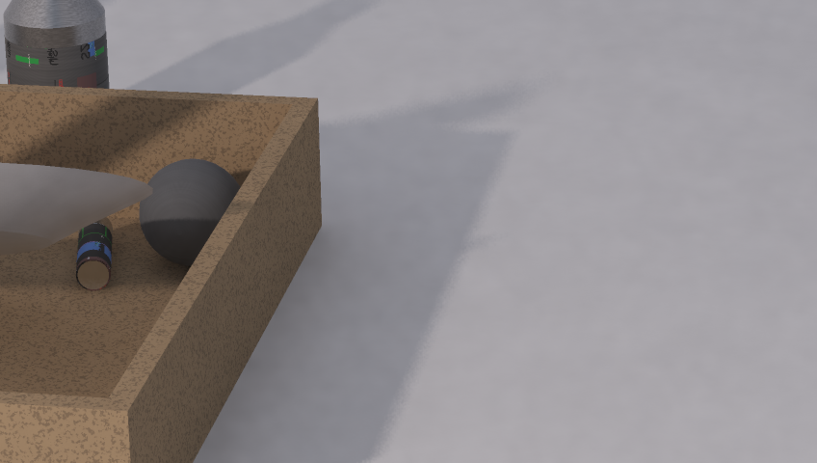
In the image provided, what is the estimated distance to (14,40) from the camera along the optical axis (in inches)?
70.54

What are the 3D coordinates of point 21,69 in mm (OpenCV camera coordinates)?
(-224, -94, 1795)

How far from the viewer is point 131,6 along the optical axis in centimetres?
209.1

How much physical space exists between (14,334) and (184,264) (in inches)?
4.41

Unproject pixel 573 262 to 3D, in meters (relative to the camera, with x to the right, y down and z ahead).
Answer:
(0.089, 0.017, 1.664)

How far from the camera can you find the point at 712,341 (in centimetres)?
156.6

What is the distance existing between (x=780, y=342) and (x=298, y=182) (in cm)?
27.5

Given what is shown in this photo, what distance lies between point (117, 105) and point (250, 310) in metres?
0.200

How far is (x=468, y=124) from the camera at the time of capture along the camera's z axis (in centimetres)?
186.5

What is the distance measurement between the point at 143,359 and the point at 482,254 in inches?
13.49

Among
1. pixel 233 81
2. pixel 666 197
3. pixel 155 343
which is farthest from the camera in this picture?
pixel 233 81

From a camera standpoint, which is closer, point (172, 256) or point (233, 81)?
point (172, 256)

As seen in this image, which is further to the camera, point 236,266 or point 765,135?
point 765,135

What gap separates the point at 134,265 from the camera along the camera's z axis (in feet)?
5.457

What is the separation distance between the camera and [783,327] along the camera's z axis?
1.581 m

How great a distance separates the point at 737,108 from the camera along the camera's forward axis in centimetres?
188.4

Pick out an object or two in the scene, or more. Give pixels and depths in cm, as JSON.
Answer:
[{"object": "battery", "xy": [94, 255], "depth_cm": 163.1}]

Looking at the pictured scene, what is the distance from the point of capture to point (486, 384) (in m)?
1.524
